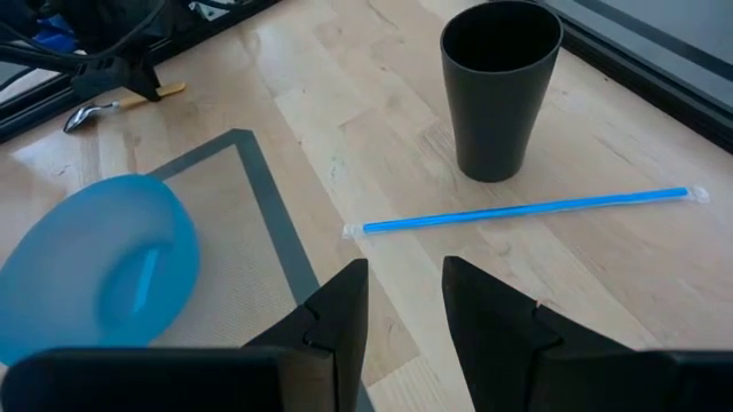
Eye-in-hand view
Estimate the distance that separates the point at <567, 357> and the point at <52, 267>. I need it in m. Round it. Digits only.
0.43
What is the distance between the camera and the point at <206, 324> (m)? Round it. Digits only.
0.32
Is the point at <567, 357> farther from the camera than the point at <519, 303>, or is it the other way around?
point at <519, 303>
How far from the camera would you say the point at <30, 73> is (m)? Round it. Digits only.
0.63
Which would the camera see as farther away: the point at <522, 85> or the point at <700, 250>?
point at <700, 250>
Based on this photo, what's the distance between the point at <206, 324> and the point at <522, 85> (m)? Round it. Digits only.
0.31
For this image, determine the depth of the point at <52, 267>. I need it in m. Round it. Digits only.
0.34
